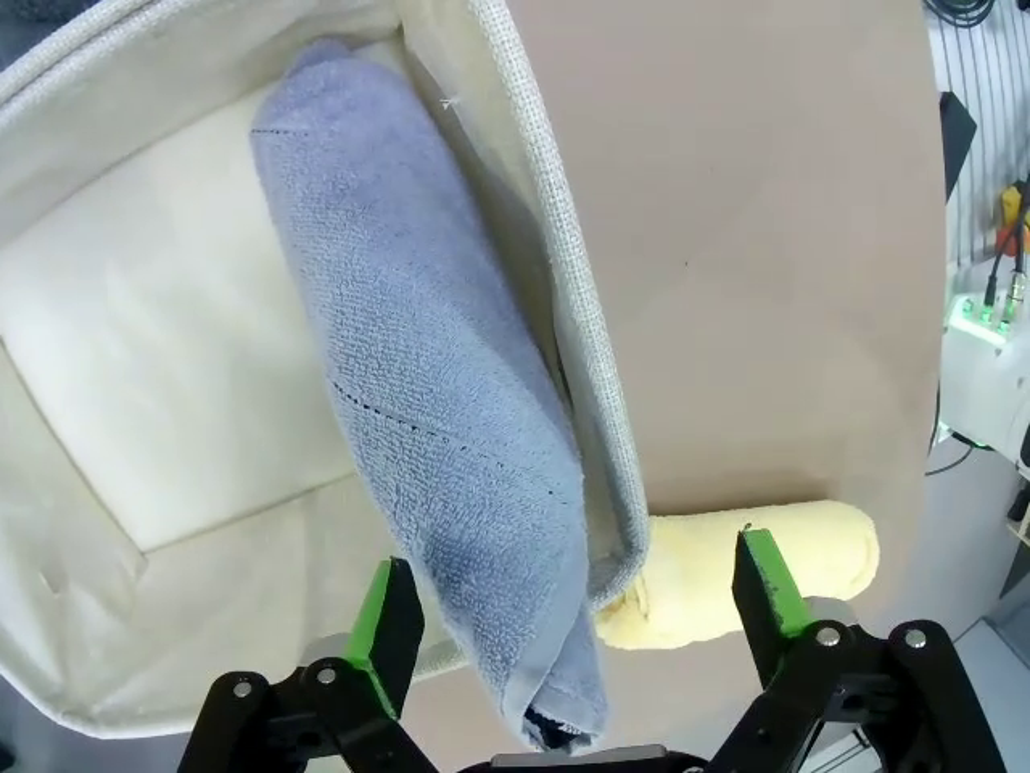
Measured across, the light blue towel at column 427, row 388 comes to 6.5 centimetres.
